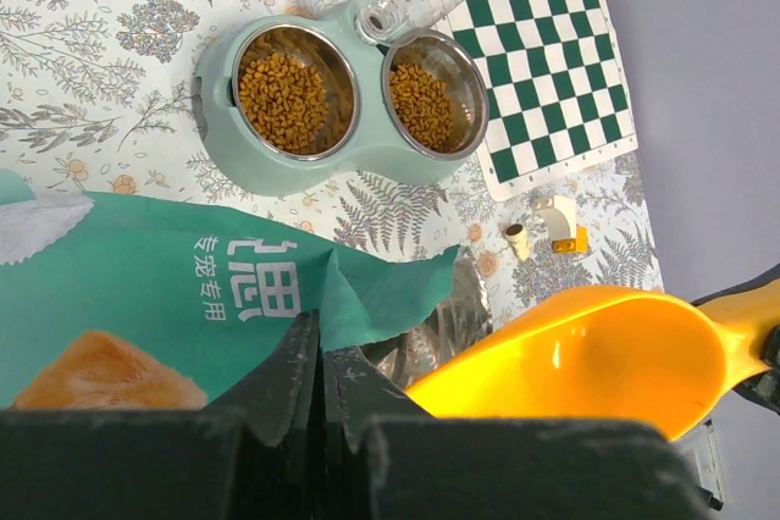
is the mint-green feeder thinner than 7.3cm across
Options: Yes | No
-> No
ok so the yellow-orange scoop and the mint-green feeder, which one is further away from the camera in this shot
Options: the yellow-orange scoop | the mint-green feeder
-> the mint-green feeder
